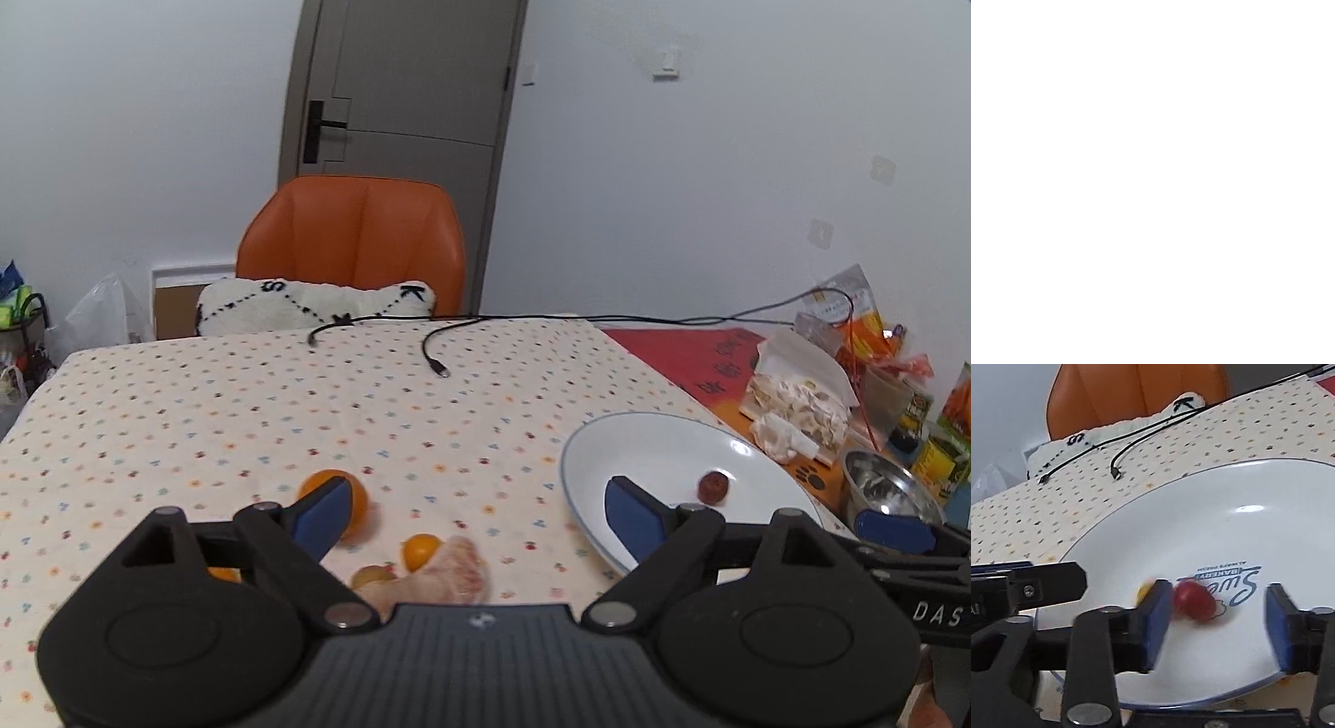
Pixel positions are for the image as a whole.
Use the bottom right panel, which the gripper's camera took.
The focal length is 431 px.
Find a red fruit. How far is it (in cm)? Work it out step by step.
Location: (1194, 600)
Opposite edges: (1188, 617), (1202, 584)
Size in the image = √((1202 − 1188)² + (617 − 584)²) = 36 px
Actual size ≈ 2.0 cm
Depth = focal length × actual size / size in the image = 431 × 2.0 / 36 = 23.9 cm
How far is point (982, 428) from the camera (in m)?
1.719
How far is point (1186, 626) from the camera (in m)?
0.237
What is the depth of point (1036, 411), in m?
1.741
